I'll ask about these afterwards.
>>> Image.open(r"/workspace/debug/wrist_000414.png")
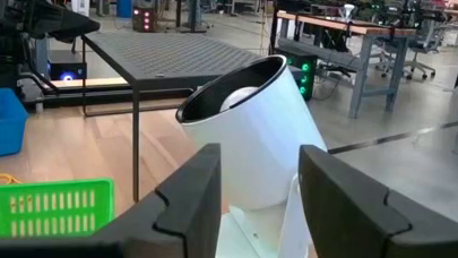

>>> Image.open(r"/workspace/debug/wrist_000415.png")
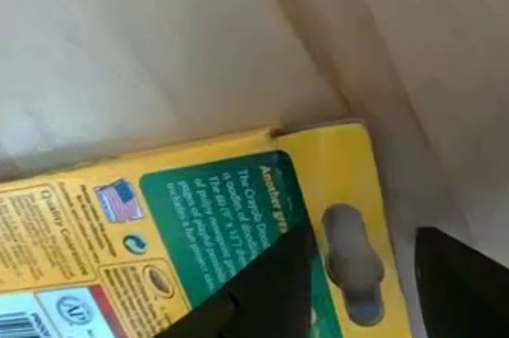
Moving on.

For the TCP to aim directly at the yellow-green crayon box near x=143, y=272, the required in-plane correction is 5.4 cm to the left and 1.2 cm down.
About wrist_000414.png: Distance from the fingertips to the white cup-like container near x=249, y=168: 18.6 cm.
